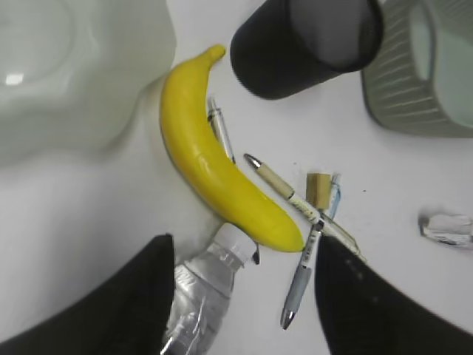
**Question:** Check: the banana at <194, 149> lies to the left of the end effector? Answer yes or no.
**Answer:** Yes.

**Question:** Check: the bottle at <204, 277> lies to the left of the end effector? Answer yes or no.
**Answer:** Yes.

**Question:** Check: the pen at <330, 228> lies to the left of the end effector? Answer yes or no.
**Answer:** No.

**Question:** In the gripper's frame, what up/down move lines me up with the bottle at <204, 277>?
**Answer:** 88 mm down.

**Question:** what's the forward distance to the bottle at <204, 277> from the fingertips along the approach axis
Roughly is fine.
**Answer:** 108 mm.

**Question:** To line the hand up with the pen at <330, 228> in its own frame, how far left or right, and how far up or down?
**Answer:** 80 mm right, then 95 mm down.

